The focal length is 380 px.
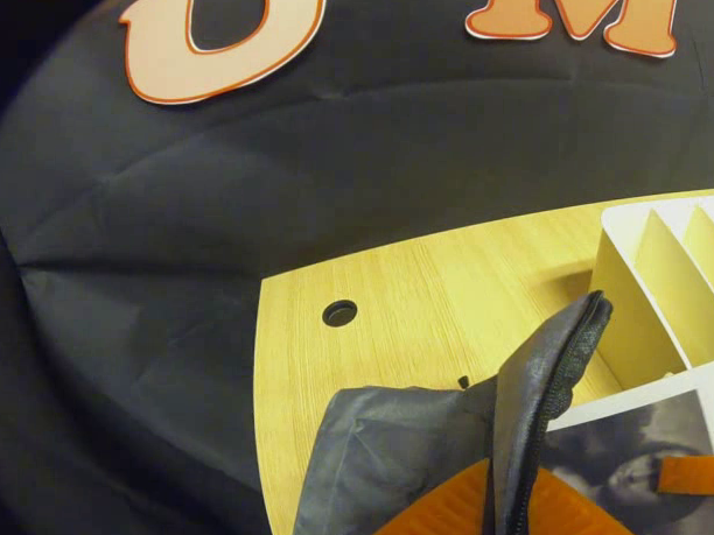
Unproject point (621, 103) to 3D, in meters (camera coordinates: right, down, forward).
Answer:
(0.406, -0.350, 0.469)

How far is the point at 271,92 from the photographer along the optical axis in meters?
0.459

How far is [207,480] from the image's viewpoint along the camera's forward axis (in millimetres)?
599

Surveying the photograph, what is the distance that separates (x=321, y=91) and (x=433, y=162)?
220 millimetres

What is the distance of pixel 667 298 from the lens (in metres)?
0.342

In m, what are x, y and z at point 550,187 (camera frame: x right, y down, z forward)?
(0.339, -0.180, 0.607)

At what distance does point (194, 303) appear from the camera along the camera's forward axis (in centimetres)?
70.0

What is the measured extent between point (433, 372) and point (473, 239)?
310 mm

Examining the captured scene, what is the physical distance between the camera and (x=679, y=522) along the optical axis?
0.084 m

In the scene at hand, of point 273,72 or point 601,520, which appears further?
point 273,72

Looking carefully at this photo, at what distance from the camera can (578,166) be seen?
0.571 metres

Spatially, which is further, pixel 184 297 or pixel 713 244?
pixel 184 297

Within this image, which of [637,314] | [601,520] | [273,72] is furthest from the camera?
[273,72]

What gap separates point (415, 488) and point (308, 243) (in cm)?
47.3

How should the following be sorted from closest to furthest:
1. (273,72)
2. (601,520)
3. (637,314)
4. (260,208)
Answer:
(601,520) → (637,314) → (273,72) → (260,208)

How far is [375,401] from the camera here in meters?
0.397

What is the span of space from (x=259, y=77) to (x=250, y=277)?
397 millimetres

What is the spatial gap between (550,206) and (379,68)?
0.437 meters

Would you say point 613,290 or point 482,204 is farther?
point 482,204

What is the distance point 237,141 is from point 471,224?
44.1 centimetres

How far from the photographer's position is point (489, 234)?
65.0cm

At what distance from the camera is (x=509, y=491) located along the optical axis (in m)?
0.085

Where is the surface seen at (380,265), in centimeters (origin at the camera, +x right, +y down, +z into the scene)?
(4.1, -0.4, 65.3)
